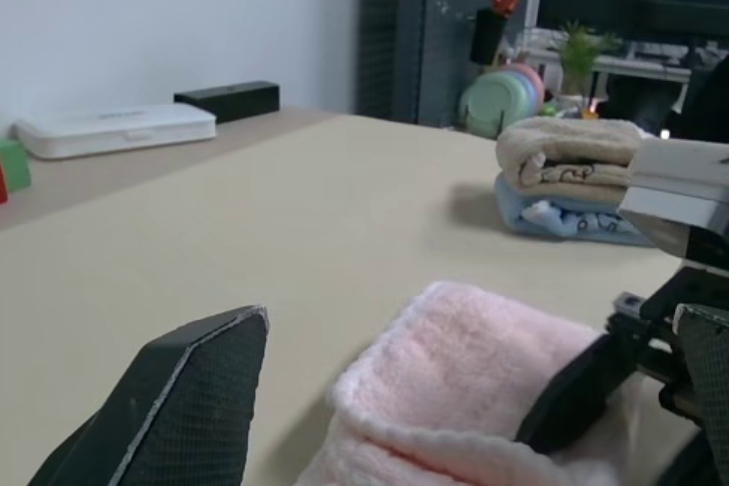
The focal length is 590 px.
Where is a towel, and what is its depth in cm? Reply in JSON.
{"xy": [569, 219], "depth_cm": 50.5}
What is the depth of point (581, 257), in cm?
47.7
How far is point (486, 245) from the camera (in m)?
0.482
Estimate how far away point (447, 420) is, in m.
0.242
